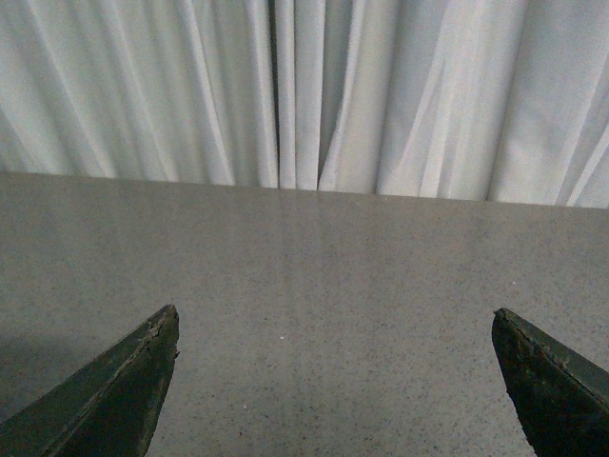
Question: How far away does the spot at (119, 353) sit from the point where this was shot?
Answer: 7.7 centimetres.

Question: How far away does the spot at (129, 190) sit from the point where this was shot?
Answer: 71.8 centimetres.

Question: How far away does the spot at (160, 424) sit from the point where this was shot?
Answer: 31.6 centimetres.

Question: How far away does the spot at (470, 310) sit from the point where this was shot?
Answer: 41.9 centimetres.

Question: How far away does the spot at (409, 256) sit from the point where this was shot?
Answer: 51.0 centimetres.

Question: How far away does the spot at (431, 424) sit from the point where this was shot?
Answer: 31.0 centimetres.

